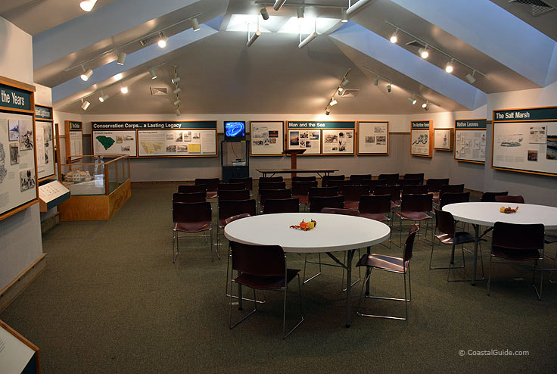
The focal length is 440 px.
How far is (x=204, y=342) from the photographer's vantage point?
3629mm

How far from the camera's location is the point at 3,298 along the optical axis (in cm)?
433

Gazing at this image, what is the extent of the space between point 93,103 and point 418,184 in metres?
9.05

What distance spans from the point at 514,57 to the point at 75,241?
8.25 metres

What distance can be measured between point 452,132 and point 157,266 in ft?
31.2

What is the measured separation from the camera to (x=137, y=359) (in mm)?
3361

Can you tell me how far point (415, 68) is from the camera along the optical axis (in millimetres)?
10898

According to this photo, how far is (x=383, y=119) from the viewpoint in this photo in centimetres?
1541

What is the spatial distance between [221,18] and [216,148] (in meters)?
5.43

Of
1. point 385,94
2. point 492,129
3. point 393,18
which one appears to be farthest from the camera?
point 385,94

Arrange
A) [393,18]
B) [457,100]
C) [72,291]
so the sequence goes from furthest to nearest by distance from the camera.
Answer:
1. [457,100]
2. [393,18]
3. [72,291]

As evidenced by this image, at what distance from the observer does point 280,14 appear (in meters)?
8.60

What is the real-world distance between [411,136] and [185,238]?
33.1 feet

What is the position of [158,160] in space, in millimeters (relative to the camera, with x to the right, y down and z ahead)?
(-3866, -841, 14070)

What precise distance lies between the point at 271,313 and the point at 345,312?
72 cm

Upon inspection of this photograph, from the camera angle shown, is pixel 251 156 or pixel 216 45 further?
pixel 251 156

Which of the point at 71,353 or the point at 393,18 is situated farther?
the point at 393,18

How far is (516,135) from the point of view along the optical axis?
8875 mm

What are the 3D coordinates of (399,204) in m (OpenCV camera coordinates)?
(2.10, 0.31, 7.61)

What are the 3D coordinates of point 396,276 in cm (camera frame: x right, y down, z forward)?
(141, 108, 524)

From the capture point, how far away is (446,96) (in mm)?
11219

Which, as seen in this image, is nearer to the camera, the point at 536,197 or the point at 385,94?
the point at 536,197

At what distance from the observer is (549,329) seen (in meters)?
3.84
